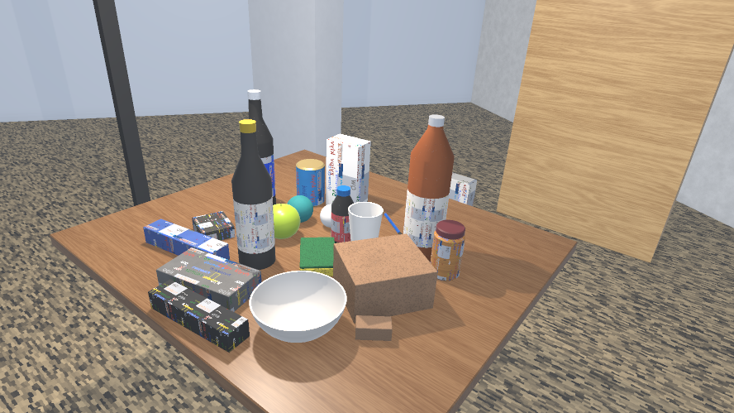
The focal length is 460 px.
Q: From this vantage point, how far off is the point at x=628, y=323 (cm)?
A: 183.0 cm.
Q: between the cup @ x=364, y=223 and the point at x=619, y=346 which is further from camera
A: The point at x=619, y=346.
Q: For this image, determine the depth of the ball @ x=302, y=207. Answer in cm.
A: 109.6 cm.
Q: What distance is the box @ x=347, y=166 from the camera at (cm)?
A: 114.2 cm.
